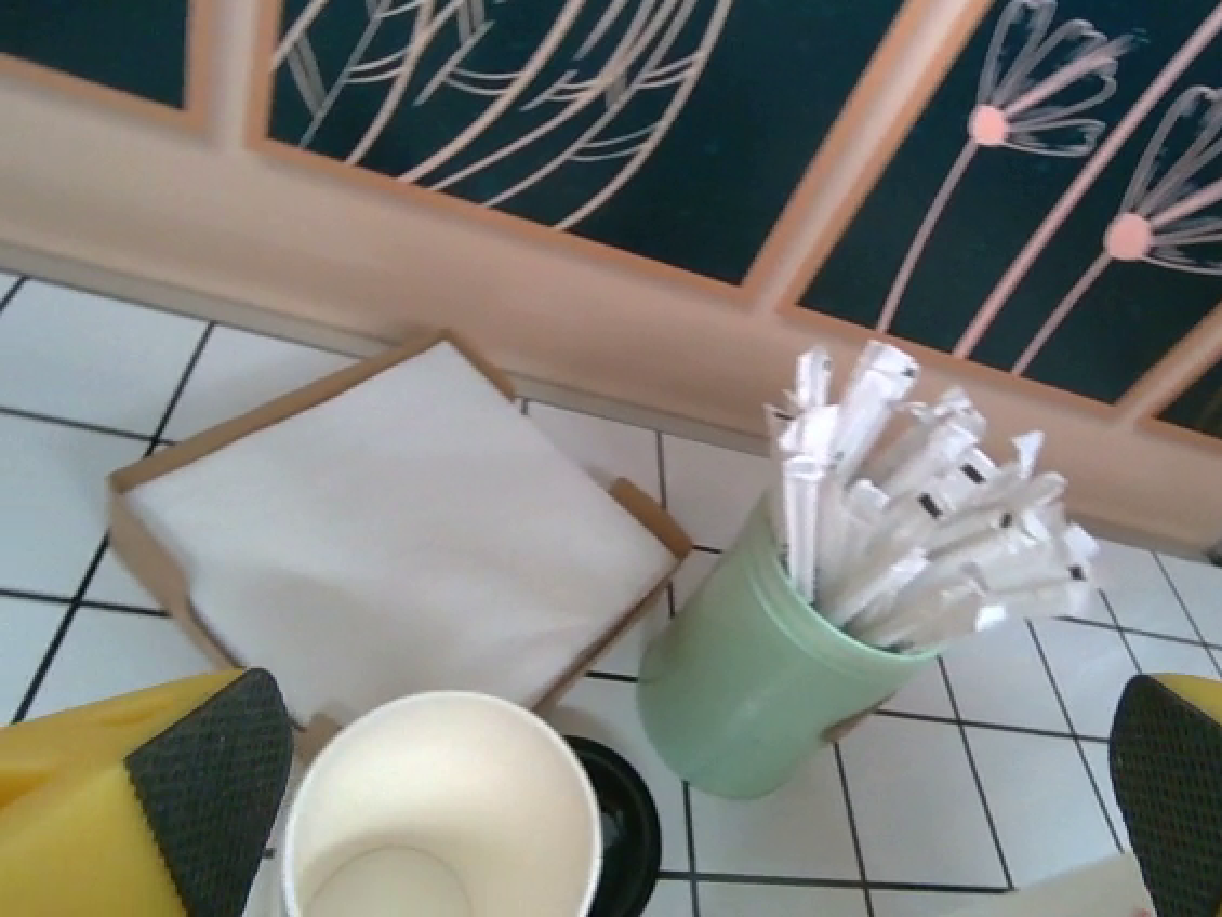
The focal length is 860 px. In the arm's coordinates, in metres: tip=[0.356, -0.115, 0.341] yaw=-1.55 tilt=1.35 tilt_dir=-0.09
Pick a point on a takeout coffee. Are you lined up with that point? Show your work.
Takeout coffee: at (444, 809)
Spot straight below the gripper: below the picture
Error right in the picture ≈ 0.012 m
Error up in the picture ≈ 0.087 m
Picture right, in the arm's axes = (cos(yaw), sin(yaw)) = (cos(-1.55), sin(-1.55)) = (0.021, -1.000)
Picture up, in the arm's axes = (-sin(yaw), cos(yaw)) = (1.000, 0.021)
Move = error right × picture right + error up × picture up = 0.012 × (0.021, -1.000) + 0.087 × (1.000, 0.021) = (0.087, -0.010) m
Target = tip + move = (0.356, -0.115) + (0.087, -0.010) = (0.443, -0.125) m
Length of the move = √(0.087² + (-0.010)²) = 0.088 m
Lined up (within 0.02 m)? 0.088 ≥ 0.02, so no
